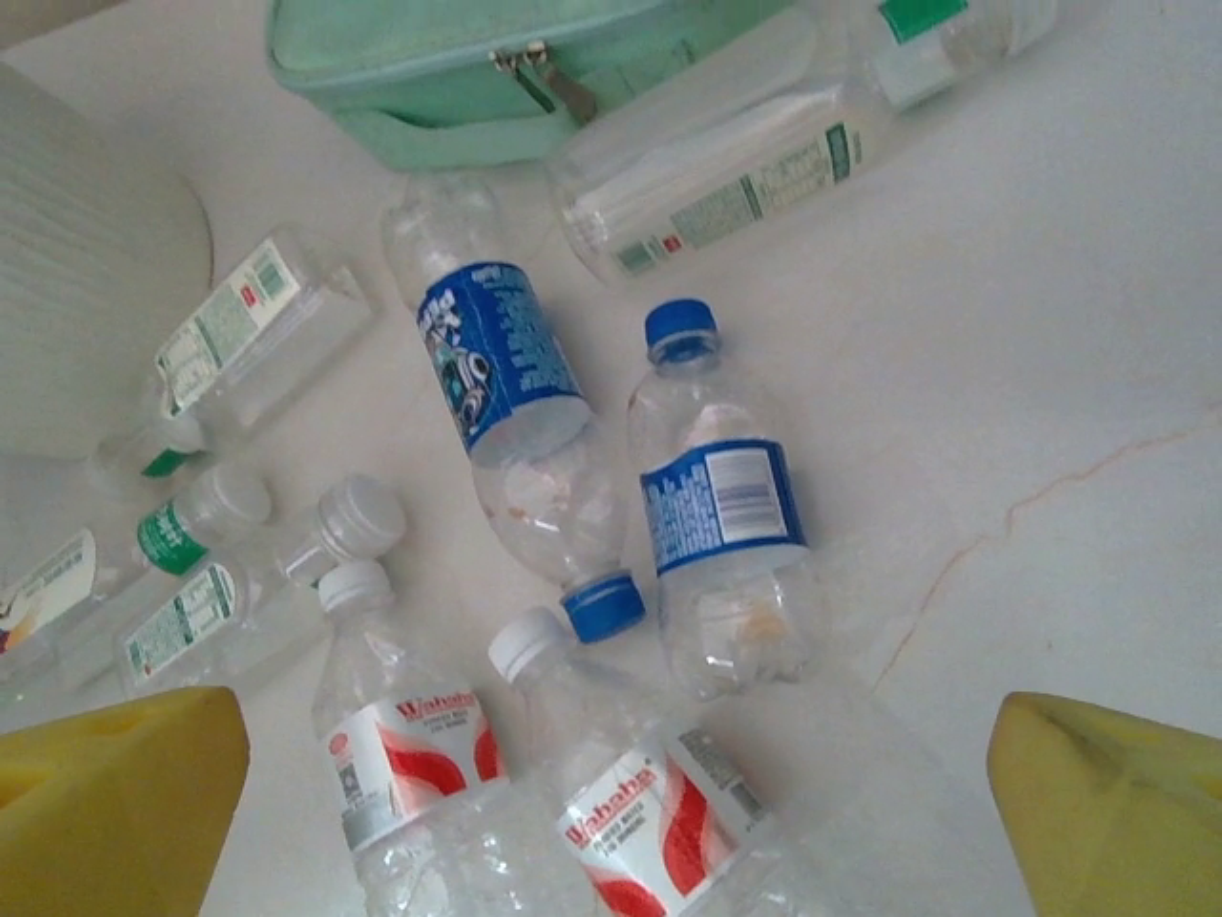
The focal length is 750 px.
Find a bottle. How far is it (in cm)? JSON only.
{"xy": [524, 419], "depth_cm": 31.1}
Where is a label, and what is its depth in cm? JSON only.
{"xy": [422, 749], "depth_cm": 29.9}
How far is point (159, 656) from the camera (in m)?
0.364
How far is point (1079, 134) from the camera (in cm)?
29.5
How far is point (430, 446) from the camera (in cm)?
39.6
